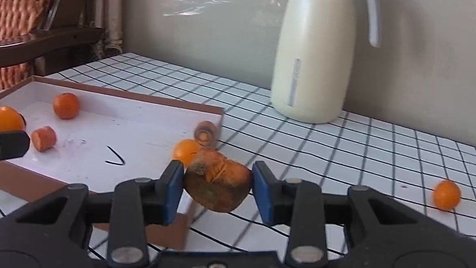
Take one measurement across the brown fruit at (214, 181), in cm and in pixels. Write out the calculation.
Physical size: about 2.8 cm
Edge pixels: (188, 167), (245, 197)
Size in pixels = sqrt((245 - 188)^2 + (197 - 167)^2) = 64 px
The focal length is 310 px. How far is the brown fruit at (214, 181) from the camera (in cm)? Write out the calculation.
Depth = focal length * physical size / size in pixels = 310 * 2.8 / 64 = 13.6 cm
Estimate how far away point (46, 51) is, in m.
0.64
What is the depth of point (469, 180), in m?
0.34
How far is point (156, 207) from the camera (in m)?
0.09
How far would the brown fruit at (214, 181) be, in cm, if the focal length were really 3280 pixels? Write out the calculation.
Depth = focal length * physical size / size in pixels = 3280 * 2.8 / 64 = 143.5 cm
